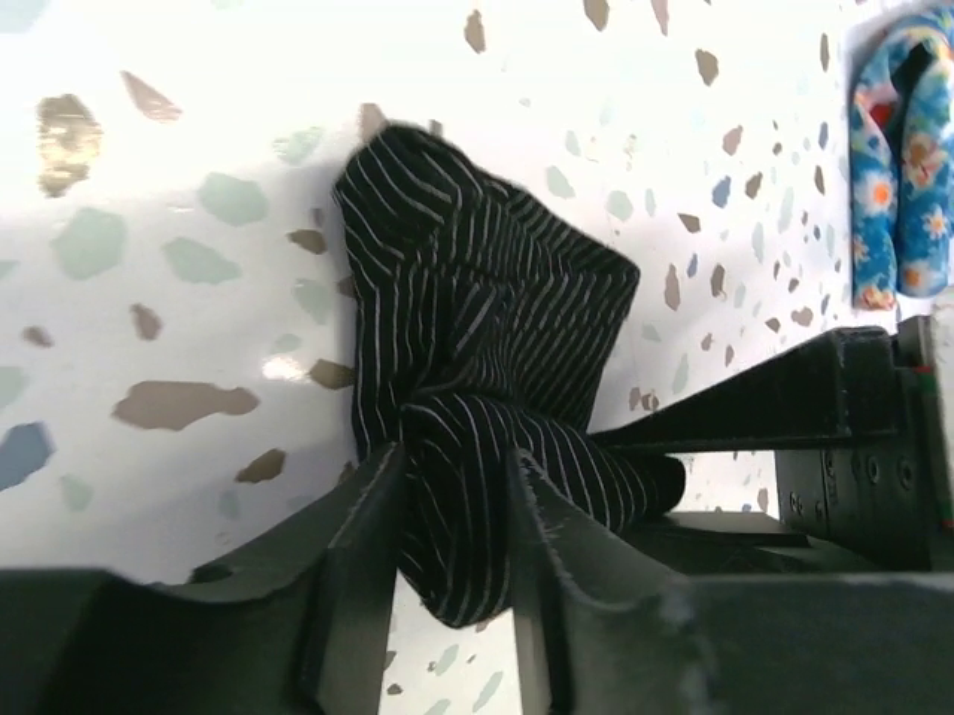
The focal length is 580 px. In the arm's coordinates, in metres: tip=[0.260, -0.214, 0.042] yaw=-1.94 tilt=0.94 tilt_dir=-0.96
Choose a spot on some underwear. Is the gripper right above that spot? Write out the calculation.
Underwear: pixel (477, 343)
Spot straight below the gripper: (454, 458)
Offset right in the picture ≈ 0.016 m
Offset up in the picture ≈ 0.028 m
Picture right, in the arm's axes = (cos(yaw), sin(yaw)) = (cos(-1.94), sin(-1.94)) = (-0.361, -0.933)
Picture up, in the arm's axes = (-sin(yaw), cos(yaw)) = (0.933, -0.361)
Move = offset right × picture right + offset up × picture up = 0.016 × (-0.361, -0.933) + 0.028 × (0.933, -0.361) = (0.020, -0.025) m
Goal = tip + move = (0.260, -0.214) + (0.020, -0.025) = (0.280, -0.239) m
Length of the move = √(0.020² + (-0.025)²) = 0.032 m
Lined up (within 0.02 m)? 0.032 ≥ 0.02, so no
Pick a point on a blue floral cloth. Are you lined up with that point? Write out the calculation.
Blue floral cloth: pixel (902, 166)
Spot straight below the gripper: (454, 458)
Offset right in the picture ≈ 0.361 m
Offset up in the picture ≈ 0.128 m
Picture right, in the arm's axes = (cos(yaw), sin(yaw)) = (cos(-1.94), sin(-1.94)) = (-0.361, -0.933)
Picture up, in the arm's axes = (-sin(yaw), cos(yaw)) = (0.933, -0.361)
Move = offset right × picture right + offset up × picture up = 0.361 × (-0.361, -0.933) + 0.128 × (0.933, -0.361) = (-0.011, -0.383) m
Goal = tip + move = (0.260, -0.214) + (-0.011, -0.383) = (0.249, -0.597) m
Length of the move = √((-0.011)² + (-0.383)²) = 0.383 m
Lined up (within 0.02 m)? 0.383 ≥ 0.02, so no
